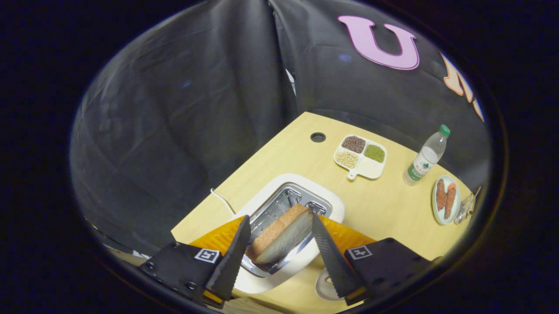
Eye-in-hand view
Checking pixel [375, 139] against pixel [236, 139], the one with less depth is pixel [375, 139].
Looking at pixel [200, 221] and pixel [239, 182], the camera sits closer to pixel [200, 221].
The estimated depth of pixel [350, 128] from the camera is 517 millimetres.
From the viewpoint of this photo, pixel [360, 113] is 529 millimetres away.
